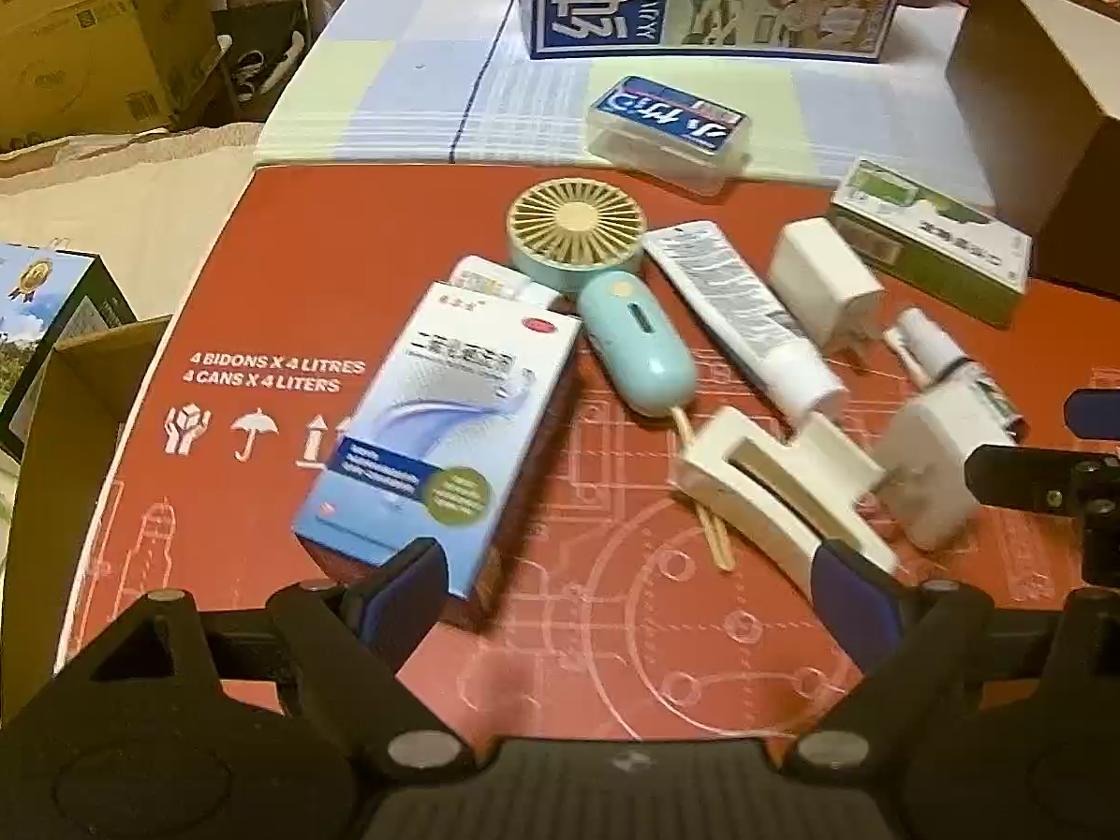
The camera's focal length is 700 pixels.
length (the white charger near column 818, row 276):
66 mm
